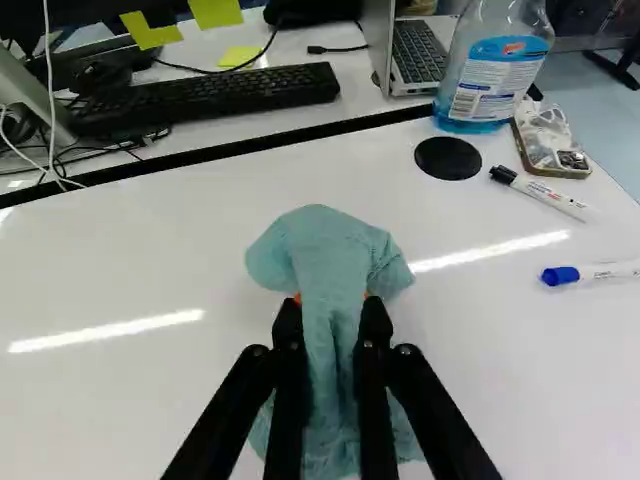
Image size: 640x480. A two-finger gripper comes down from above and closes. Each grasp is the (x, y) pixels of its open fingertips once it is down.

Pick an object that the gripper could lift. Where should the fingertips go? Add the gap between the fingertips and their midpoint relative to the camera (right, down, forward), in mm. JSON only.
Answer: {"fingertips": [[532, 210], [542, 181]], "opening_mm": 56, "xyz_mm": [252, -65, 284]}

